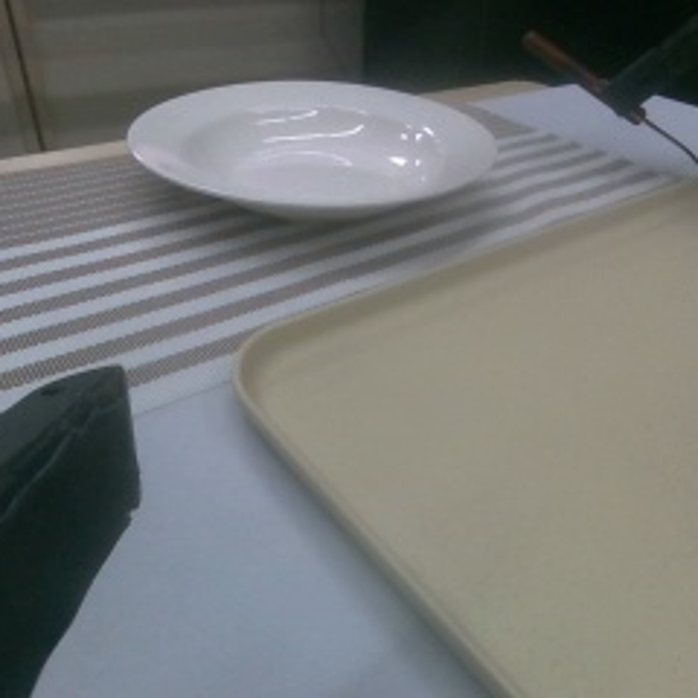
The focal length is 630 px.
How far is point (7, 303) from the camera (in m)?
0.273
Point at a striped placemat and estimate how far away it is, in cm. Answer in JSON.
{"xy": [74, 269], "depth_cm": 29.9}
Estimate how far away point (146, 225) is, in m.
0.339
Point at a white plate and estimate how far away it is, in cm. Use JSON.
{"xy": [312, 152], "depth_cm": 42.5}
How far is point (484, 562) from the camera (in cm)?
18.0
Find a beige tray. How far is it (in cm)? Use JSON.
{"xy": [492, 405], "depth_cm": 23.4}
